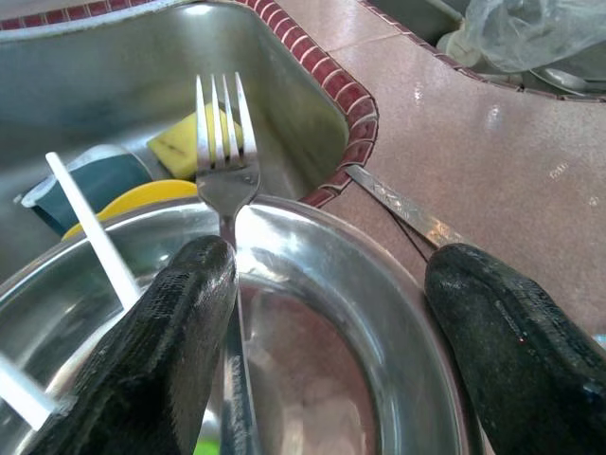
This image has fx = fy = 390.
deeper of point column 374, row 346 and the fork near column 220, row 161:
fork near column 220, row 161
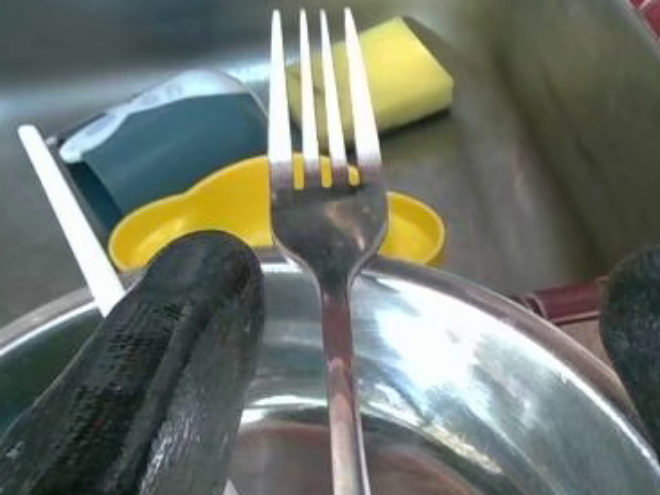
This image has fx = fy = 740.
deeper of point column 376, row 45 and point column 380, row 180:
point column 376, row 45
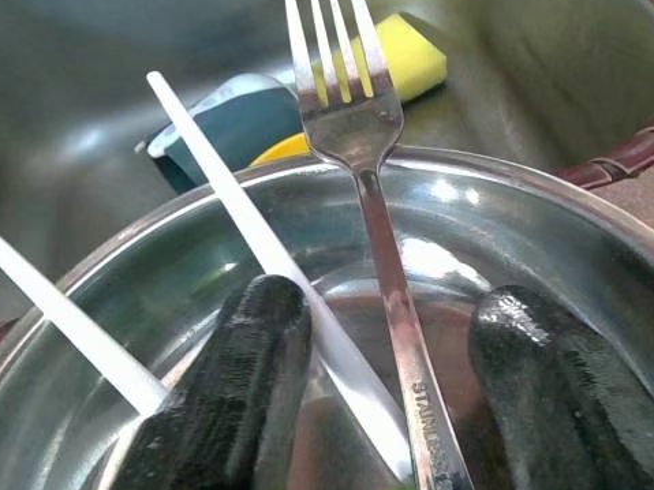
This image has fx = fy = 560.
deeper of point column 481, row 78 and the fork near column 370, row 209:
point column 481, row 78
